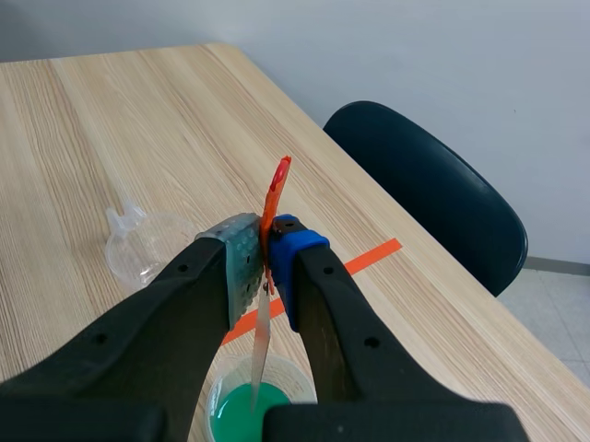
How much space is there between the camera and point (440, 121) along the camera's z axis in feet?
3.317

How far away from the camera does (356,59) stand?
2.906 feet

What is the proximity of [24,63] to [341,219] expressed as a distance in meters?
0.656

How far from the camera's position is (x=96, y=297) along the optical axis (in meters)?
0.409

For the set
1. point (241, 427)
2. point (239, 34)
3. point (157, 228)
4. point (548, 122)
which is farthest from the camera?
point (548, 122)

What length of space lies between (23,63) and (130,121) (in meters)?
0.259

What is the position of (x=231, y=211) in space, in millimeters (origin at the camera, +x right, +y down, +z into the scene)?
(-102, -11, 532)

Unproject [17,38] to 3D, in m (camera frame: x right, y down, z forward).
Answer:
(-0.668, -0.428, 0.841)

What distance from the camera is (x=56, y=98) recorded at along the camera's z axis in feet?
2.027

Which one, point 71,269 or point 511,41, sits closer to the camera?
point 71,269

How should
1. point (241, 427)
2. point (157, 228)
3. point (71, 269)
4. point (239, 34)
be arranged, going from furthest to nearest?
point (239, 34) > point (157, 228) > point (71, 269) > point (241, 427)

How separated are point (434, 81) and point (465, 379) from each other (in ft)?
2.472

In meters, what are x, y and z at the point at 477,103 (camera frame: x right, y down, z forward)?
(0.478, -0.313, 0.968)

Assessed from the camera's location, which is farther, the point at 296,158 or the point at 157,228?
the point at 296,158

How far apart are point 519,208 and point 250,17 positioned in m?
1.087

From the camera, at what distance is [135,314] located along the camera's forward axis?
0.228 feet

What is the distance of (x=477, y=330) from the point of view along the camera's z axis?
1.570ft

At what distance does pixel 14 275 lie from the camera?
40.7cm

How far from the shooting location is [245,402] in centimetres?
34.7

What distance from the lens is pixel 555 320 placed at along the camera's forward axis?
4.638 ft

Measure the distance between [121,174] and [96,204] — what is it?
6.6cm

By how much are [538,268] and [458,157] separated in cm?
123.9

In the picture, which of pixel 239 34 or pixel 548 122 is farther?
pixel 548 122
